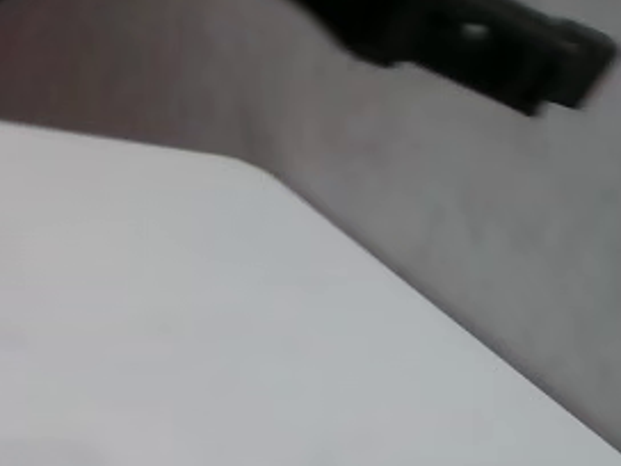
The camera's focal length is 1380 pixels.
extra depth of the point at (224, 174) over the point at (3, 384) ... 33.4 cm
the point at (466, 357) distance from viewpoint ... 71.6 cm
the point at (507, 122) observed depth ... 74.8 cm
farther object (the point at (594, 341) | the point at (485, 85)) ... the point at (594, 341)
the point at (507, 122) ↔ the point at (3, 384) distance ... 34.1 cm
